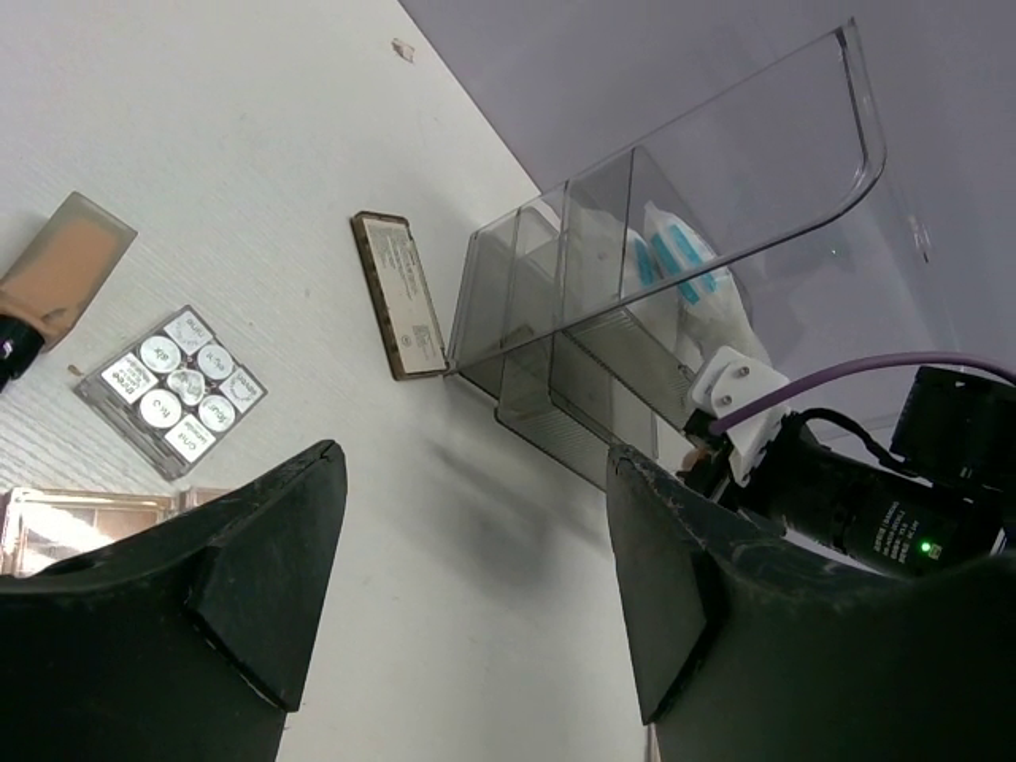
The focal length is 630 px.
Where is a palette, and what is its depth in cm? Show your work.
Position in the image: (175, 392)
Edge pixels: (124, 436), (223, 346)
Apparent size = √((223 − 124)² + (436 − 346)²) = 134 px
Real size ≈ 6.9 cm
Distance from the camera = focal length × real size / apparent size = 630 × 6.9 / 134 = 32.4 cm
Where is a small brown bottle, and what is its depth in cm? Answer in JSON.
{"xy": [65, 265], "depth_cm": 27.6}
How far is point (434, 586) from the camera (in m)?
0.427
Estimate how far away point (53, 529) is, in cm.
26.6
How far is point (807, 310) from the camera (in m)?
0.735
